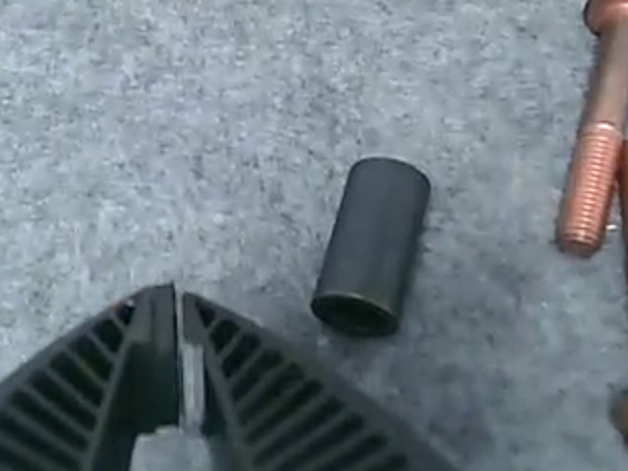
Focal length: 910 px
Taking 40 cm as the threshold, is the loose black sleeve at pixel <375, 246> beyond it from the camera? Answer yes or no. No.
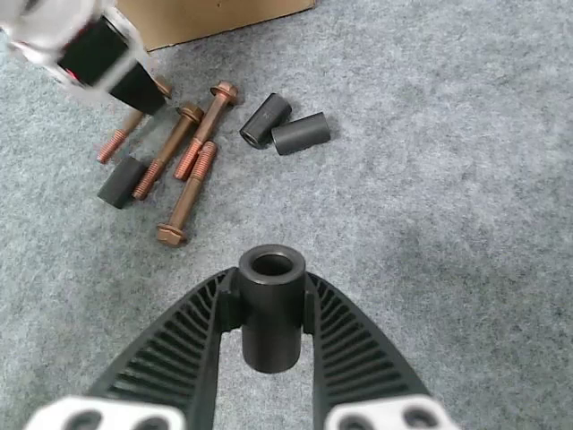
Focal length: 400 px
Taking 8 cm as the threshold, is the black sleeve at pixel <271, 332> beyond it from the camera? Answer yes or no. Yes.
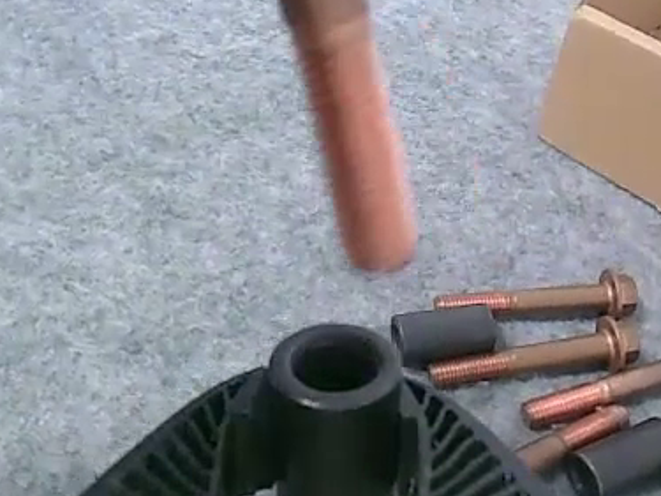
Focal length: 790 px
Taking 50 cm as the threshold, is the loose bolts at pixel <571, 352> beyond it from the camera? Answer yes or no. No.
